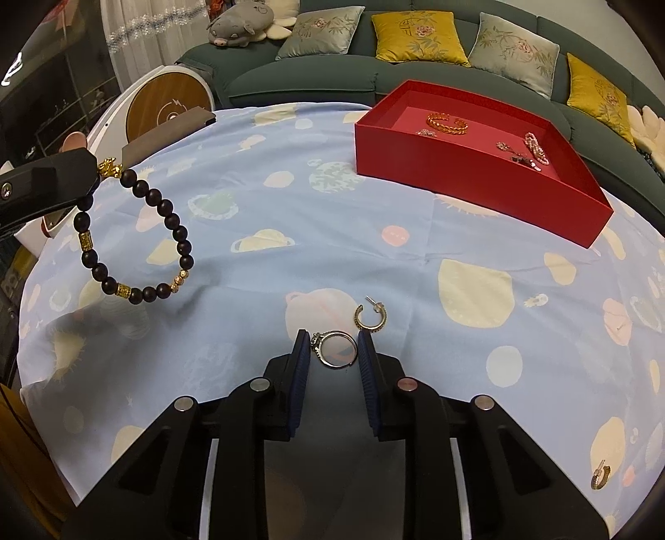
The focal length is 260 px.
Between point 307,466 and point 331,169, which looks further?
point 331,169

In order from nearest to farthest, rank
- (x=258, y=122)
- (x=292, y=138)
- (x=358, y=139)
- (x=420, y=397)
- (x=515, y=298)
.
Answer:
1. (x=420, y=397)
2. (x=515, y=298)
3. (x=358, y=139)
4. (x=292, y=138)
5. (x=258, y=122)

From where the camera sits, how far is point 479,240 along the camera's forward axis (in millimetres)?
159

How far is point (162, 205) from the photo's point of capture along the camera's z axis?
0.110 meters

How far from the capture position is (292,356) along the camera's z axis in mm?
98

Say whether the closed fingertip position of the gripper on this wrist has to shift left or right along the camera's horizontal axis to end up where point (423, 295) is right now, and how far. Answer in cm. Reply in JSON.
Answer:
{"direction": "right", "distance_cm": 5.0}

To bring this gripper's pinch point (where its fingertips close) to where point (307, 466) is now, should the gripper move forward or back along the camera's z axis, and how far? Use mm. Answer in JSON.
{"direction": "back", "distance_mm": 40}

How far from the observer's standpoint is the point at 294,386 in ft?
0.269

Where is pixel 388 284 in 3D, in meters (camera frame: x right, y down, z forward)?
(0.032, 0.009, 0.144)

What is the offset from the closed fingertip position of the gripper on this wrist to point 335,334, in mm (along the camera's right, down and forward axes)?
(0, -3, 0)

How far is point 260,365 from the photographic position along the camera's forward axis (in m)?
0.121

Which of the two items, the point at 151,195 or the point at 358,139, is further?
the point at 358,139

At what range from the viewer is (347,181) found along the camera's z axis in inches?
8.34

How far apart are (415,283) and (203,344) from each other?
0.128 meters

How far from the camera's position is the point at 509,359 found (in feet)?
0.354

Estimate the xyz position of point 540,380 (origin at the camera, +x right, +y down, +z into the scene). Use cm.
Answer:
(11.5, 6.1, 9.6)

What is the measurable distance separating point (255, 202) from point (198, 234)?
5.5cm

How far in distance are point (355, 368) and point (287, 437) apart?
58mm

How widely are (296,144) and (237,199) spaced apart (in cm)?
9.9

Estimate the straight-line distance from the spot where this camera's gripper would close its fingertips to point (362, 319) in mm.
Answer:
18

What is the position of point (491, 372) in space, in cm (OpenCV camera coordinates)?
(8.2, 5.4, 10.6)

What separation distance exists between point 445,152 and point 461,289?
3.99 inches

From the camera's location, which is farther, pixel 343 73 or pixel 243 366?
pixel 343 73

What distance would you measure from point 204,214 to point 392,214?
0.160 metres

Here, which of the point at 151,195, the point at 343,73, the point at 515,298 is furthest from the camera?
the point at 343,73

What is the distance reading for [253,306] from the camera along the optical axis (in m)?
0.142

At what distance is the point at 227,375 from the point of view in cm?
11.9
